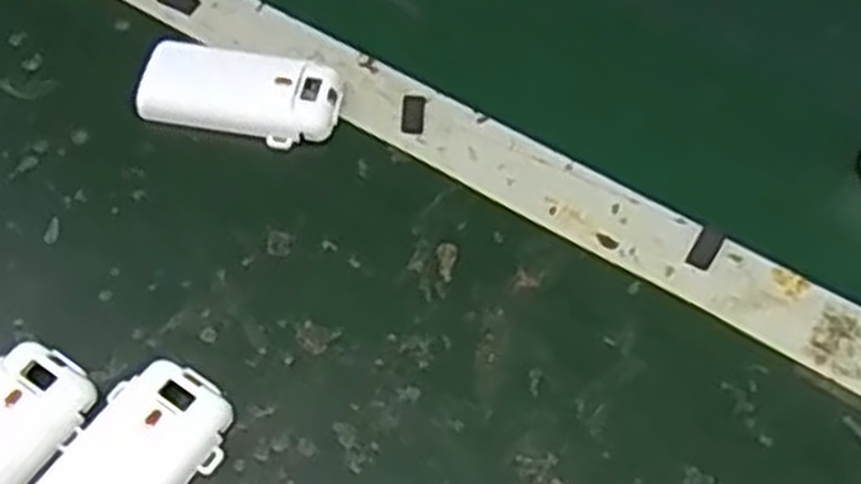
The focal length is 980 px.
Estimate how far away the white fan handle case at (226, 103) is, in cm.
46.9
